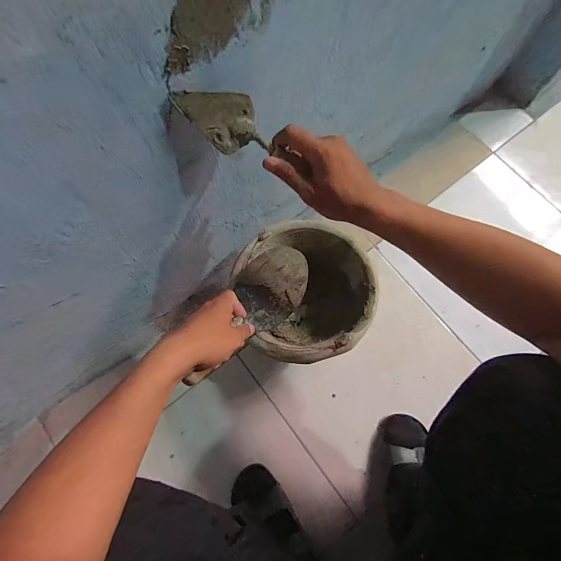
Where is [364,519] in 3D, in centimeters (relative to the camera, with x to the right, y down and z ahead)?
(15.4, 43.9, 58.3)

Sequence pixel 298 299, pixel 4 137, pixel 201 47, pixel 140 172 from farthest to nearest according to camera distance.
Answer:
1. pixel 298 299
2. pixel 140 172
3. pixel 201 47
4. pixel 4 137

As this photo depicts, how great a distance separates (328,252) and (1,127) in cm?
50.8

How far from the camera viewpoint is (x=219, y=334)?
0.36 m

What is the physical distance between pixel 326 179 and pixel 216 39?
0.16 metres

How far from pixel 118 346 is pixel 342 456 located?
51.8 centimetres

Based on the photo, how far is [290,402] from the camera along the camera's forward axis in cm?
66.2

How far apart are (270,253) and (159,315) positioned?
28.9 cm

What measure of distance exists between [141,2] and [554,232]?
94.2cm

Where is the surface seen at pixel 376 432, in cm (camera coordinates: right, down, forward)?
(19.3, 30.3, 63.5)

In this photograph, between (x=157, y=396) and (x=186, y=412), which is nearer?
(x=157, y=396)

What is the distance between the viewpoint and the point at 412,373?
676 mm

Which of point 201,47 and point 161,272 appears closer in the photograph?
point 201,47

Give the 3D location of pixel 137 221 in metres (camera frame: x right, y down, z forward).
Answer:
(-0.189, -0.078, 0.418)

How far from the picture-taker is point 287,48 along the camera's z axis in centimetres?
35.0

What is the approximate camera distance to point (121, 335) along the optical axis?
66.0 cm

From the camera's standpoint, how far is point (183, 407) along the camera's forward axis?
2.179ft

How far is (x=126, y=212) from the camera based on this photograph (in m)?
0.39

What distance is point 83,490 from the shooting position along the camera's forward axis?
0.24 meters

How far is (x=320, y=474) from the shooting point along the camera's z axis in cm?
62.1

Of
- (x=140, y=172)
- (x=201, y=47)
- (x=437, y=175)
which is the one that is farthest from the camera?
(x=437, y=175)

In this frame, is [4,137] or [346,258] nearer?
[4,137]

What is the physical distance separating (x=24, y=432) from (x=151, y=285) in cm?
43.4
